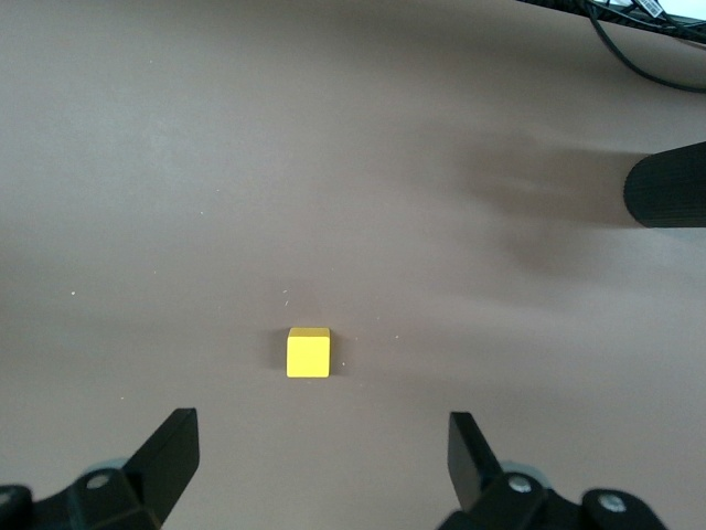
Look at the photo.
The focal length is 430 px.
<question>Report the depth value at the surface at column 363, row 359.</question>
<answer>55.5cm</answer>
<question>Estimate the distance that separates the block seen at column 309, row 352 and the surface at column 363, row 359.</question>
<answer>8.9cm</answer>
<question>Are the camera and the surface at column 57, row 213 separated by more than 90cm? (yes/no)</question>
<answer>no</answer>
